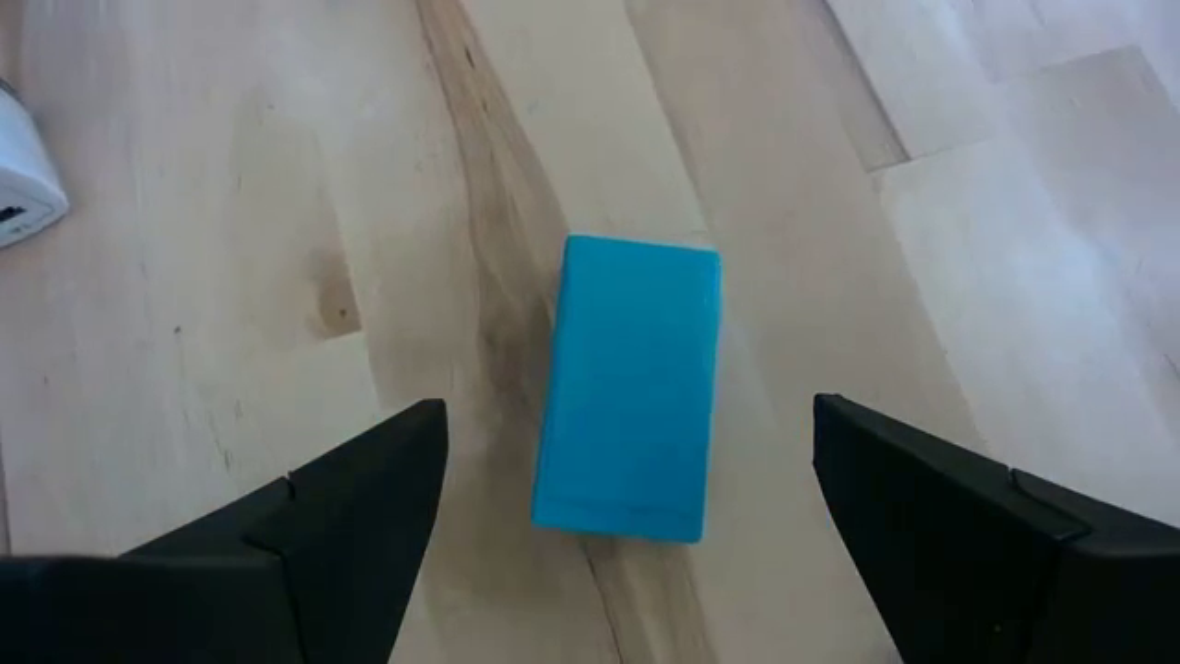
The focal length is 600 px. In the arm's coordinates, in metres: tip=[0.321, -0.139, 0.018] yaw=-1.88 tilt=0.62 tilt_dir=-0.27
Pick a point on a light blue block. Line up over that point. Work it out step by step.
Light blue block: at (631, 390)
Where the gripper would land: (639, 437)
Offset right in the image ≈ -0.002 m
Offset up in the image ≈ 0.011 m
Image right, in the arm's axes = (cos(yaw), sin(yaw)) = (cos(-1.88), sin(-1.88)) = (-0.304, -0.953)
Image up, in the arm's axes = (-sin(yaw), cos(yaw)) = (0.953, -0.304)
Move = offset right × image right + offset up × image up = -0.002 × (-0.304, -0.953) + 0.011 × (0.953, -0.304) = (0.011, -0.001) m
Goal = tip + move = (0.321, -0.139) + (0.011, -0.001) = (0.332, -0.140) m
Distance to move = √(0.011² + (-0.001)²) = 0.011 m
Lined up already (within 0.02 m)? 0.011 < 0.02, so yes
